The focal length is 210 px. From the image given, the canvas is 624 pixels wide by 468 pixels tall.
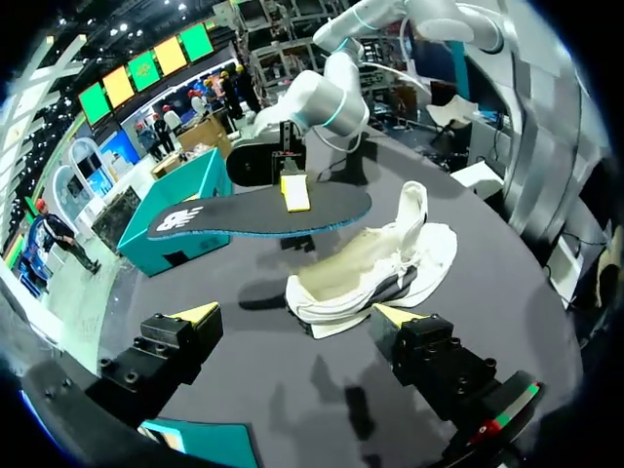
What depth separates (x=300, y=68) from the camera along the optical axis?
173.9 cm

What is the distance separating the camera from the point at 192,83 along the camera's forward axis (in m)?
3.917

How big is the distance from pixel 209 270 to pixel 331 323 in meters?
0.308

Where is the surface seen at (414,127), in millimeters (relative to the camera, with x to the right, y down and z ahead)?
(1598, -1545, 2406)

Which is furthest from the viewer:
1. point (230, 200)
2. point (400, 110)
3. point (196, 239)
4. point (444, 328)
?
point (400, 110)

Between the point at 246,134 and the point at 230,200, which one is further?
the point at 246,134

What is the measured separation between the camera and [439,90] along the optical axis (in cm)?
235.7

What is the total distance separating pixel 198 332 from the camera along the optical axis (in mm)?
73

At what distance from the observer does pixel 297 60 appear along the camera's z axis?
1.673 m

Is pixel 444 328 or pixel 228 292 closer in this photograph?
pixel 444 328

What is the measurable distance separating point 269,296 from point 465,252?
37.7cm

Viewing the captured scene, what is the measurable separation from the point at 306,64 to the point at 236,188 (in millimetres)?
2068

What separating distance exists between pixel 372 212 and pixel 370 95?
2575 millimetres

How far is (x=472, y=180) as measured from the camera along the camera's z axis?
699mm

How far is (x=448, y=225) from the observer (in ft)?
1.151

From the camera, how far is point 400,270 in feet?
0.789

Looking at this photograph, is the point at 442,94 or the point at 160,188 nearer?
the point at 160,188

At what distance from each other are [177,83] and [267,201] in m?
6.717

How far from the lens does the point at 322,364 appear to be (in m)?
0.253

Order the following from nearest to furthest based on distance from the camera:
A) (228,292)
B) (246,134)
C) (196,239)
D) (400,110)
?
(228,292), (196,239), (400,110), (246,134)

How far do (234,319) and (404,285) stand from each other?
28.8 cm

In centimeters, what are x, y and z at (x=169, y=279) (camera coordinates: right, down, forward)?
(-35.5, 12.0, 44.6)

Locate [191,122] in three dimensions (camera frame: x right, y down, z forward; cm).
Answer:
(-197.4, -193.3, 281.9)
